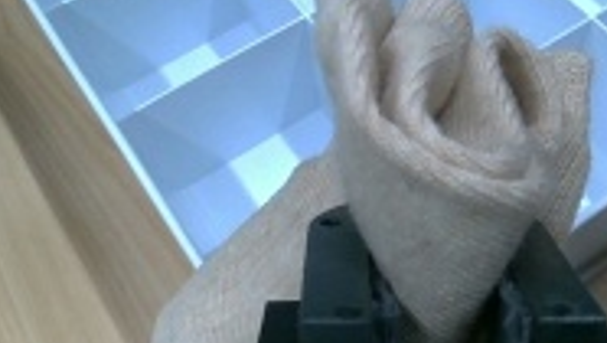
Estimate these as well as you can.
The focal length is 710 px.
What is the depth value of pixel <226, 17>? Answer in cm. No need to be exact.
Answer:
32 centimeters.
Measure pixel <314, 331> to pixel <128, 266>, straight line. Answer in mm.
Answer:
222 millimeters.
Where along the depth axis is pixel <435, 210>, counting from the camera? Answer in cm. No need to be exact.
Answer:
7 centimeters.
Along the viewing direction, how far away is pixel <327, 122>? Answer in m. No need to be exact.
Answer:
0.30 meters.
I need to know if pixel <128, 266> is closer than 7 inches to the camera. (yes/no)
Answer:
No.
